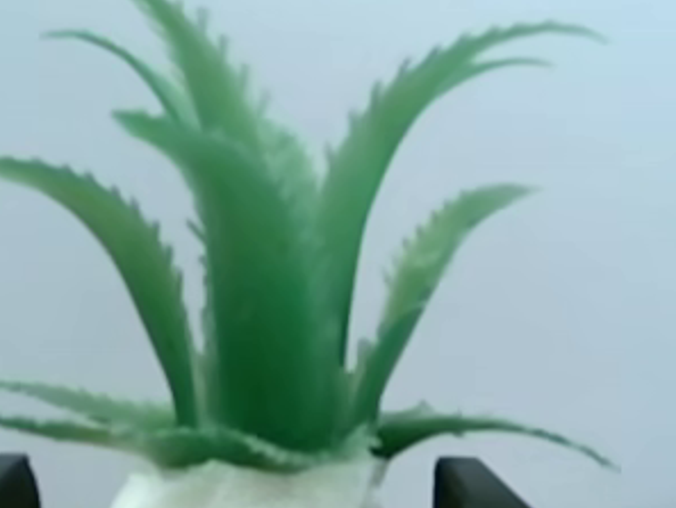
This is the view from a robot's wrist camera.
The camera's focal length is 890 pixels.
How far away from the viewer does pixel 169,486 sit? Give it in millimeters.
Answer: Maybe 108 mm.
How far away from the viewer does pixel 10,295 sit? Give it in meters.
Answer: 0.320 m from the camera.
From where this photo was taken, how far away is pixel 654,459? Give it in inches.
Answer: Its depth is about 11.4 in.
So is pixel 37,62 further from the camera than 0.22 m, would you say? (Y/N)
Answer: Y.
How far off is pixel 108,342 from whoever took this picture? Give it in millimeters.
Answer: About 318 mm from the camera.
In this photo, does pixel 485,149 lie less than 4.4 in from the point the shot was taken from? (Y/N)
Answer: N.
